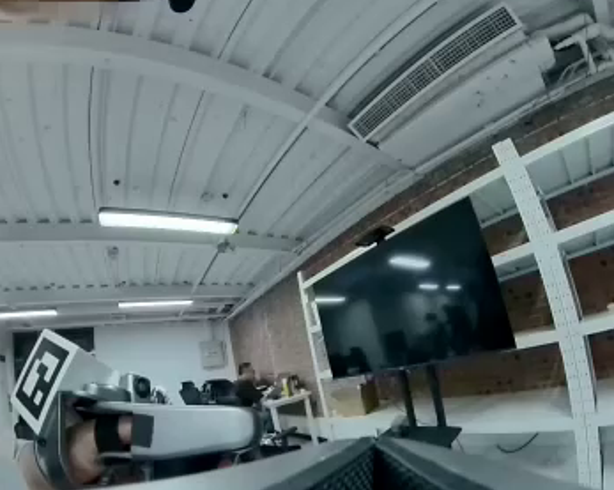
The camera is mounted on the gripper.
larger camera distance the point at column 459, row 130 or the point at column 489, row 211: the point at column 459, row 130
camera-to-point at column 547, row 446 distance: 2.9 ft
the point at column 514, row 229 depth estimate: 4.9 ft
deeper object, the point at column 211, row 112 vs the point at column 259, row 338: the point at column 259, row 338
